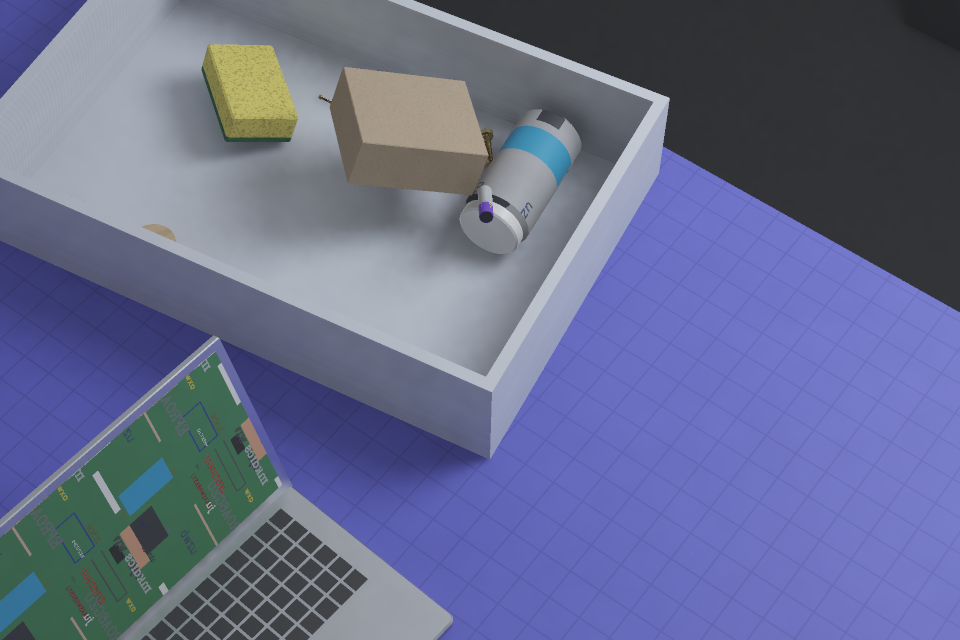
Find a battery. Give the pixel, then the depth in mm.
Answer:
(485, 204), 1817 mm

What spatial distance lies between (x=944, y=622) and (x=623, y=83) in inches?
24.49

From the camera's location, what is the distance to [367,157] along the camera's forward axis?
180.1 centimetres

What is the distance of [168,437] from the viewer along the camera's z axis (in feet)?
5.263

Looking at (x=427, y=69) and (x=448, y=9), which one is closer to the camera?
(x=427, y=69)

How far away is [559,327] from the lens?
1.818 m

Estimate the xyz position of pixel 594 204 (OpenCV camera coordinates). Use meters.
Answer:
(0.112, -0.112, 1.791)

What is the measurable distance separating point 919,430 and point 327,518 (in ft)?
1.902

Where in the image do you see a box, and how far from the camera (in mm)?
(407, 132), 1818 mm

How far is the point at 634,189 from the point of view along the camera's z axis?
188.8 cm

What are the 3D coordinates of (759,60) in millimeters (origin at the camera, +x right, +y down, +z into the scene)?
(475, -441, 3124)

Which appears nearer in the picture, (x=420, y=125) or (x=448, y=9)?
(x=420, y=125)

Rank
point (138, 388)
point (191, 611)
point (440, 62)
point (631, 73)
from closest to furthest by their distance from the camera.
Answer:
point (191, 611) → point (138, 388) → point (440, 62) → point (631, 73)

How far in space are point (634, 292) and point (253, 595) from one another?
1.655 feet

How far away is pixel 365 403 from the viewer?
1.798 m

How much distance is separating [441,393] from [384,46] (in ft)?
1.563

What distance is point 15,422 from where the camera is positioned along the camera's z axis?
1.782 m

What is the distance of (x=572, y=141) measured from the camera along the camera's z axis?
75.44 inches

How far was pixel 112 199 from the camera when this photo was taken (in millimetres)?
1936
